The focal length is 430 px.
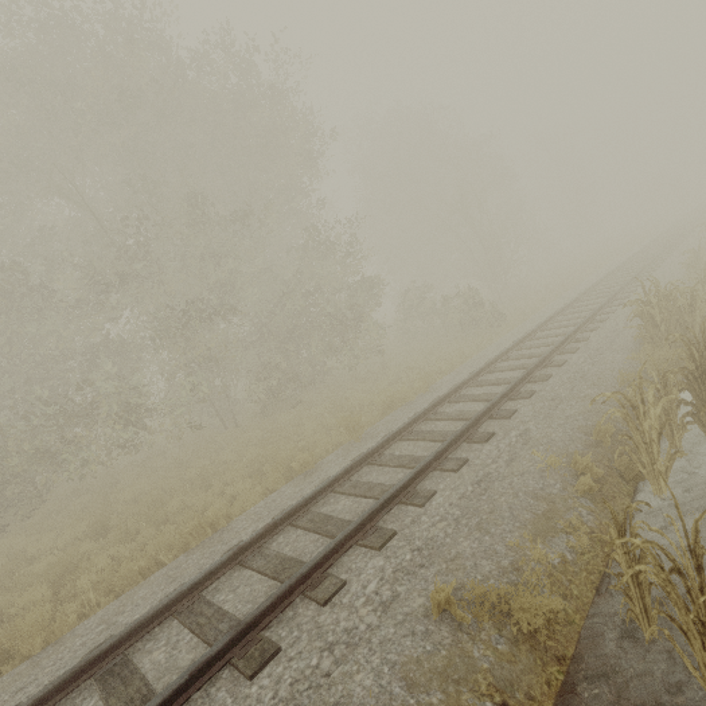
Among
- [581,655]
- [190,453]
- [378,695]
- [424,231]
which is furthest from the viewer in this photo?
[424,231]

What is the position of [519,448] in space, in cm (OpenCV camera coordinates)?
(280, 159, 737)

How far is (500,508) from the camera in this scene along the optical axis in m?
5.95

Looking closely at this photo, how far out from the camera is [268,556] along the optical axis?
20.6ft

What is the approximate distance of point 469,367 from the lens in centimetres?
1355

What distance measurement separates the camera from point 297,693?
4.12 meters

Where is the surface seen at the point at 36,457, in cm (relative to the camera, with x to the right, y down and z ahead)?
(-1020, 336, 1390)

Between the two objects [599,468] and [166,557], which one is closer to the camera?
[599,468]

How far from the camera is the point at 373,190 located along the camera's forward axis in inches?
1309

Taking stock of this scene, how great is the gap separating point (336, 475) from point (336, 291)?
477 inches

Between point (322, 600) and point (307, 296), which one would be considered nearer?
point (322, 600)

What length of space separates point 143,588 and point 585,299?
17.2 m

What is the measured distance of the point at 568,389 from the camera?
30.1ft

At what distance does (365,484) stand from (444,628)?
10.5 ft

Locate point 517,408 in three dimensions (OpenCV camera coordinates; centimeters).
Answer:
(329, 108, 875)

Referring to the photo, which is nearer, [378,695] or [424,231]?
[378,695]

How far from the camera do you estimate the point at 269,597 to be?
16.6 feet

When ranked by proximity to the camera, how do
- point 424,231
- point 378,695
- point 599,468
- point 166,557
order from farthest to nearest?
point 424,231 > point 166,557 > point 599,468 > point 378,695

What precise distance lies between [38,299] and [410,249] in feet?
78.8

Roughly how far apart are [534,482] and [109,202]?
732 inches

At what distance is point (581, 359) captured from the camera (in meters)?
10.5

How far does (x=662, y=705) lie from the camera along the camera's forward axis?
3724 mm

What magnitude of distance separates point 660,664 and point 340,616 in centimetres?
297
